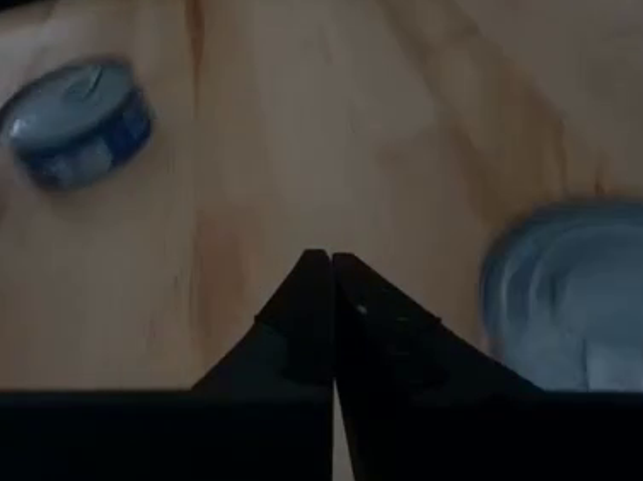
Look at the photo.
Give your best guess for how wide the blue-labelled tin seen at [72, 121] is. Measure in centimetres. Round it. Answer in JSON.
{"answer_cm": 8}
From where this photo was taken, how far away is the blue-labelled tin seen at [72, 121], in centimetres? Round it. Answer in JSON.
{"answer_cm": 30}
